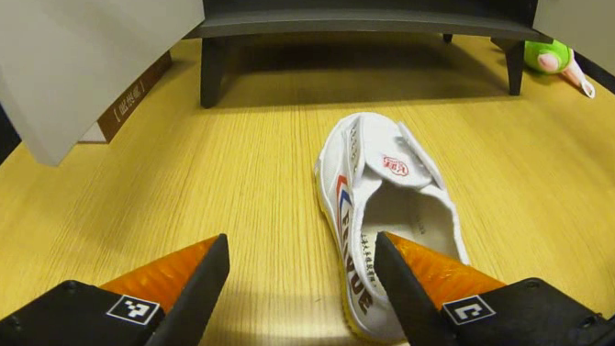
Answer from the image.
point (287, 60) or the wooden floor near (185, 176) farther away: Point (287, 60).
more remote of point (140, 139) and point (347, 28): Point (140, 139).
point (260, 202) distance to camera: 0.262 m.
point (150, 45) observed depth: 0.177 m.
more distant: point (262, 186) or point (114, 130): Point (114, 130).
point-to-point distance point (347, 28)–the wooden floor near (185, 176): 0.242 m.
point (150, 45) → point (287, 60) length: 0.326 m.
